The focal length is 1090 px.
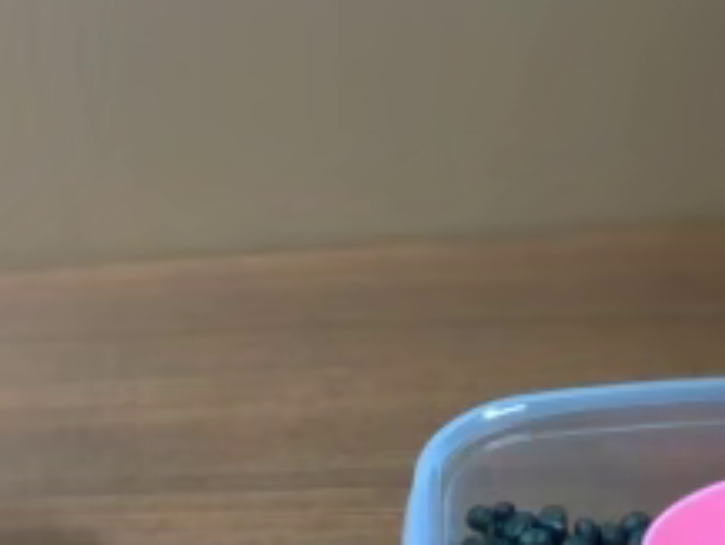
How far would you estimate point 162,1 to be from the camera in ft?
1.921

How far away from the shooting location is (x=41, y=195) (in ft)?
2.087

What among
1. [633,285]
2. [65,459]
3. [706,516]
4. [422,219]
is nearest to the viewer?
[706,516]

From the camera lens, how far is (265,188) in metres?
0.628

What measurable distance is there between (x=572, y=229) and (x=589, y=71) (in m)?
0.092

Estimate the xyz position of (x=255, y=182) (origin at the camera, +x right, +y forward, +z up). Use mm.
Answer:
(-61, 626, 51)

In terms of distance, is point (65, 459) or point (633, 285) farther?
point (633, 285)

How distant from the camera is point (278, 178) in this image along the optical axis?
0.624 m

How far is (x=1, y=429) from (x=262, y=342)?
0.129m

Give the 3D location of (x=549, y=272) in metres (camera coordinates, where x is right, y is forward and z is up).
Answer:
(0.099, 0.575, 0.000)

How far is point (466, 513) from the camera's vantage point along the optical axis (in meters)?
0.316

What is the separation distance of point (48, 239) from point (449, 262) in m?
0.240

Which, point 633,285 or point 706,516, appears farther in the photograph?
point 633,285

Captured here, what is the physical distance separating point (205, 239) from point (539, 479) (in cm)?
35.3

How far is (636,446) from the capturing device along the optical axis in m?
0.331

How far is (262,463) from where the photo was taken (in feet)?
1.457

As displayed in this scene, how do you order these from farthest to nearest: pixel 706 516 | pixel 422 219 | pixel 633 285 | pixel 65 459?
pixel 422 219, pixel 633 285, pixel 65 459, pixel 706 516

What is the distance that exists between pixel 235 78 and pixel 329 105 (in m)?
0.053

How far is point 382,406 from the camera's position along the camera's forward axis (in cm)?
47.5

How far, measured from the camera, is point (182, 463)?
0.450 meters

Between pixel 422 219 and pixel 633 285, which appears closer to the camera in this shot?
pixel 633 285

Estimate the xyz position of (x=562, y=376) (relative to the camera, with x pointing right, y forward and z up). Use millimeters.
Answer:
(89, 479, -46)
